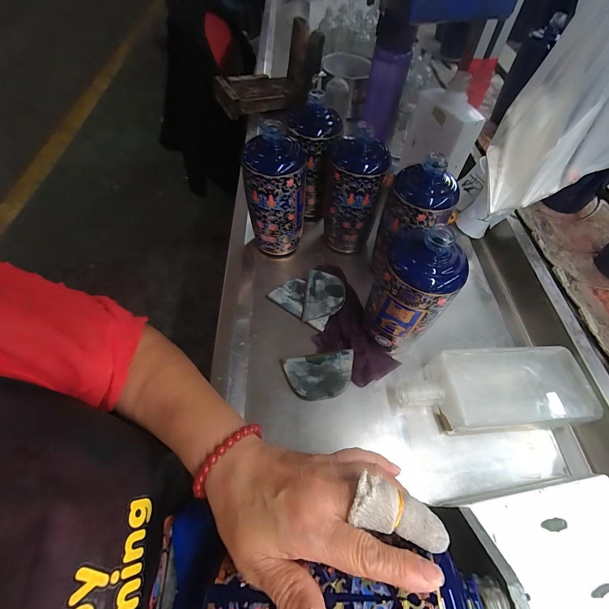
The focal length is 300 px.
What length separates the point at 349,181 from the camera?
15.16 inches

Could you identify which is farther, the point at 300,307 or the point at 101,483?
the point at 300,307

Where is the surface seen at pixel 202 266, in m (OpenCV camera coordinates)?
(-0.419, -0.162, 1.282)

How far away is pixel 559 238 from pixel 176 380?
0.615 meters

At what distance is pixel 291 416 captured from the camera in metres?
0.364

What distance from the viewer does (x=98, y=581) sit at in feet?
0.664

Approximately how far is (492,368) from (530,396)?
4.7cm

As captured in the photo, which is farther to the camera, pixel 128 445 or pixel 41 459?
pixel 128 445

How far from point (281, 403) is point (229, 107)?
26.29 inches

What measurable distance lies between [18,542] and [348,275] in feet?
1.437

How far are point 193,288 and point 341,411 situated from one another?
1.005 m

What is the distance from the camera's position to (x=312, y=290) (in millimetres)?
442

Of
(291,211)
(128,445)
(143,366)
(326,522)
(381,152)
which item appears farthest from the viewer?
(291,211)

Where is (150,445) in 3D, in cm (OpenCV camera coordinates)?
(-13.3, 12.2, 27.4)

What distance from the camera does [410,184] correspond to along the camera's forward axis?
358 millimetres

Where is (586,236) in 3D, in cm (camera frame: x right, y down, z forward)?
(49.4, -12.0, 49.8)

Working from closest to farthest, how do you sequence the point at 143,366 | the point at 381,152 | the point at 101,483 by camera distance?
the point at 101,483 < the point at 143,366 < the point at 381,152

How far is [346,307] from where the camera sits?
0.421 meters

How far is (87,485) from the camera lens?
20.9cm

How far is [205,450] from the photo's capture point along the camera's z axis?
0.781 feet

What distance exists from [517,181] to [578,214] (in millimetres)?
332

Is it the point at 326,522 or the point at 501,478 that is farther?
the point at 501,478

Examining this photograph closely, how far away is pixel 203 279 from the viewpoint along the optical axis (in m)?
1.241
